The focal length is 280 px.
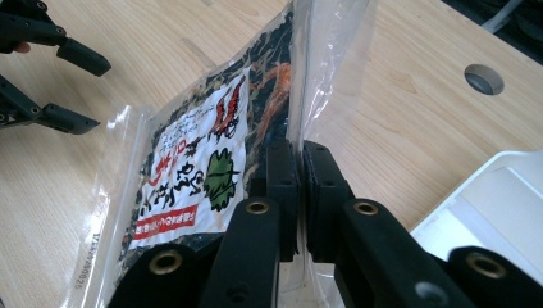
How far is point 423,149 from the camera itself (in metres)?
0.293

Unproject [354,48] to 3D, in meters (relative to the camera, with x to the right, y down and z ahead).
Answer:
(0.104, -0.132, 0.347)

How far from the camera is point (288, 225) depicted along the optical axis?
0.080 m

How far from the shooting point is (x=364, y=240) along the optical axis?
61 millimetres

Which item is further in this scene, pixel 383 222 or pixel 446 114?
pixel 446 114

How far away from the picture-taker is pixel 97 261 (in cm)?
22.4

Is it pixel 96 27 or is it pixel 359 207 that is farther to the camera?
pixel 96 27

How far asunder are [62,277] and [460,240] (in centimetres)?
33.8

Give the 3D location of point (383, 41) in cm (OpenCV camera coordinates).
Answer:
(14.5, -14.4, 35.6)

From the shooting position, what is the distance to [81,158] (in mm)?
259

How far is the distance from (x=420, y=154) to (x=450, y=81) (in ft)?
0.385

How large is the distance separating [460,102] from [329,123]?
0.164 metres

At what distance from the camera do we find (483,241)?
253 mm

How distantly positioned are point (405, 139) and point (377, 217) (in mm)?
258

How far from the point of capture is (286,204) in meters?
0.080

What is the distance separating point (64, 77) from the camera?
29.6cm

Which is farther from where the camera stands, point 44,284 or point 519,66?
point 519,66
